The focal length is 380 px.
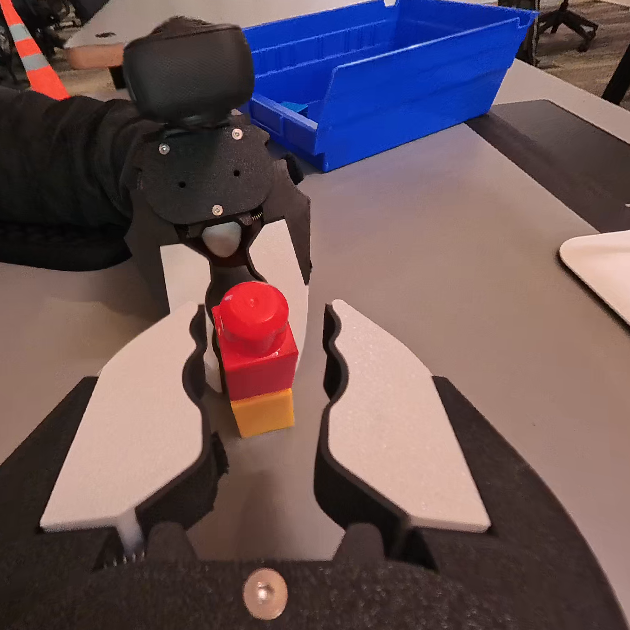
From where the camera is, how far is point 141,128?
0.268m

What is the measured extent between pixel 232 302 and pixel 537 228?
0.321 metres

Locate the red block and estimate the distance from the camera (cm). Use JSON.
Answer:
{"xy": [260, 355], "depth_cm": 14.5}

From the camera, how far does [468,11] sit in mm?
513

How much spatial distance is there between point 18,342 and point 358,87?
36.6cm

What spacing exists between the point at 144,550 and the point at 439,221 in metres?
0.356

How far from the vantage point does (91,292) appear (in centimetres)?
28.4

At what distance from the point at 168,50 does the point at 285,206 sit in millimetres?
105

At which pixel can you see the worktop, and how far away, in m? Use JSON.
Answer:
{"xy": [447, 271], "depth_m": 0.315}

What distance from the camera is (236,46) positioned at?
12.5 centimetres

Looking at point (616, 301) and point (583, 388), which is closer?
point (583, 388)

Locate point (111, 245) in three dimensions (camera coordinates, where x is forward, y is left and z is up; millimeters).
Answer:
(305, 178, 60)

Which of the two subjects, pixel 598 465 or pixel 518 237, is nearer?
pixel 598 465

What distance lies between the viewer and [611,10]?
4.264 meters

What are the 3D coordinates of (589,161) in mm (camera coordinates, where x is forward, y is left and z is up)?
(446, -280, 159)

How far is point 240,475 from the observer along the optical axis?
19.2cm

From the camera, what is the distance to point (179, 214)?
199 millimetres

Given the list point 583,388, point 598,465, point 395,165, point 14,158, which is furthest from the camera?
point 395,165

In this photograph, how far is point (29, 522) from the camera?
2.12 inches
